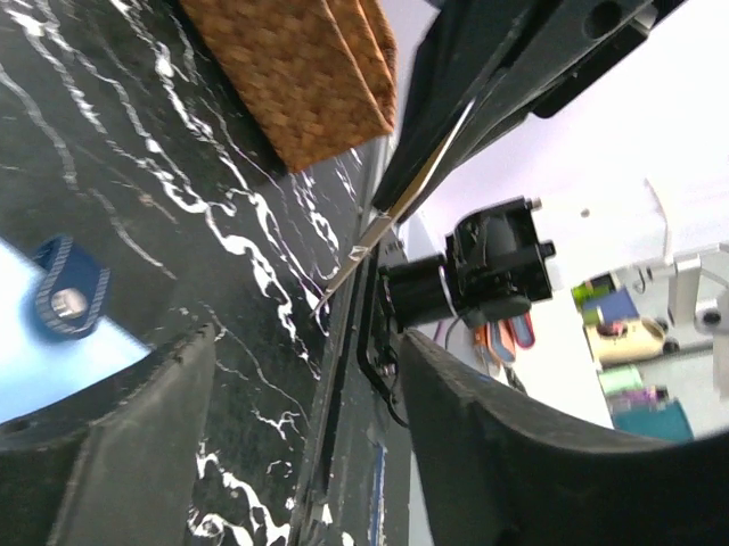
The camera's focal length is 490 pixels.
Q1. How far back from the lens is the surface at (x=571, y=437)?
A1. 6.9 cm

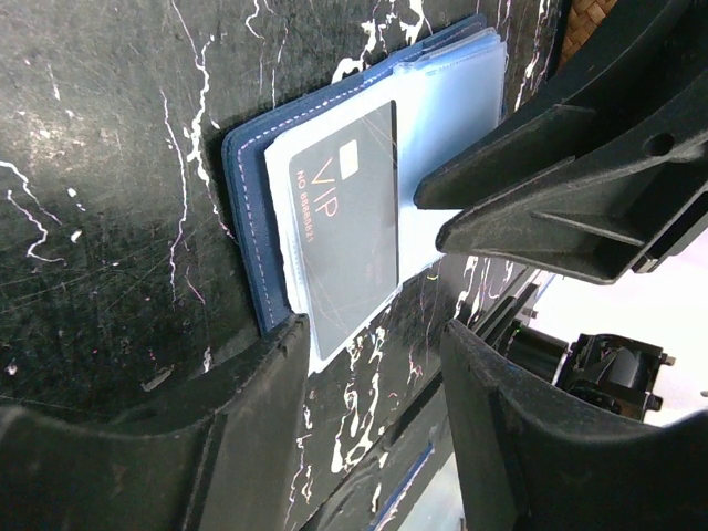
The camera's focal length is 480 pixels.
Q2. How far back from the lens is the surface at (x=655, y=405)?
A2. 39.2 cm

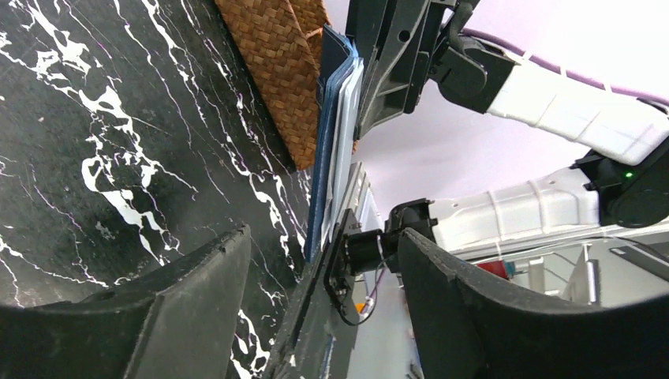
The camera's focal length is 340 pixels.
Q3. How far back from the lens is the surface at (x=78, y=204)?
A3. 18.6 cm

